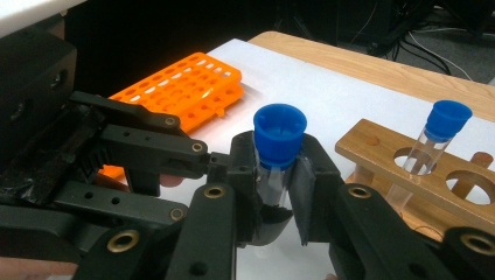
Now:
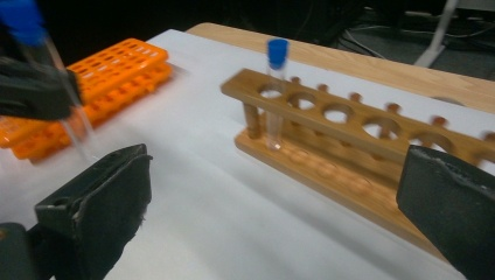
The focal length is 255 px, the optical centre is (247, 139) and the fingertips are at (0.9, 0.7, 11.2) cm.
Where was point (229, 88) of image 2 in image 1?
[346, 147]
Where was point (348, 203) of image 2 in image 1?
out of view
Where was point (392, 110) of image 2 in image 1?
out of view
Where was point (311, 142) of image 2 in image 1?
[437, 216]
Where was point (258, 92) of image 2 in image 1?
[394, 162]
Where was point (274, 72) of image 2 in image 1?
[438, 144]
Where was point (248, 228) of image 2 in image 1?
out of view
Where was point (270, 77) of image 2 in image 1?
[419, 144]
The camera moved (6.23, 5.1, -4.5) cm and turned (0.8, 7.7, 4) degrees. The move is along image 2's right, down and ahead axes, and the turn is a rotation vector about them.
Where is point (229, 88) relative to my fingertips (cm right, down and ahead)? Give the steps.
In image 1: (346, 147)
Lens distortion: small
With the camera's turn undone = (346, 147) rotated by (-0.8, -7.7, -4) degrees = (309, 145)
Disparity in x = 309 − 229 = 80 px
Pixels from centre = 309 − 247 = 62 px
Depth = (focal length × move right − pixels from centre × move ahead) ÷ disparity = (255 × 6.23 − 62 × (-4.5)) ÷ 80 = (1588.65 − (-279)) ÷ 80 = 1867.65 ÷ 80 = 23.3 cm
Right of the camera = (x − centre x) × depth ÷ focal length = (229 − 247) × 23.3 ÷ 255 = -1.6 cm
Down from the camera = (y − centre y) × depth ÷ focal length = (88 − 139) × 23.3 ÷ 255 = -4.7 cm
Offset = (right, down, depth) − fingertips = (-1.6, -4.7, 23.3) − (0.9, 0.7, 11.2) = (-2.5, -5.4, 12.1) cm
Would closing now pinch that exact spot? no
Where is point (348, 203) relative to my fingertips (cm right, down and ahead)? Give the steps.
In image 1: out of view, so can't triangulate
Depth by eye ≈ 21.5 cm
Right of the camera = (x − centre x) × depth ÷ focal length = (348 − 247) × 21.5 ÷ 255 = 8.5 cm
Down from the camera = (y − centre y) × depth ÷ focal length = (203 − 139) × 21.5 ÷ 255 = 5.4 cm
Offset = (right, down, depth) − fingertips = (8.5, 5.4, 21.5) − (0.9, 0.7, 11.2) = (7.6, 4.7, 10.3) cm
Would closing now pinch that exact spot? no
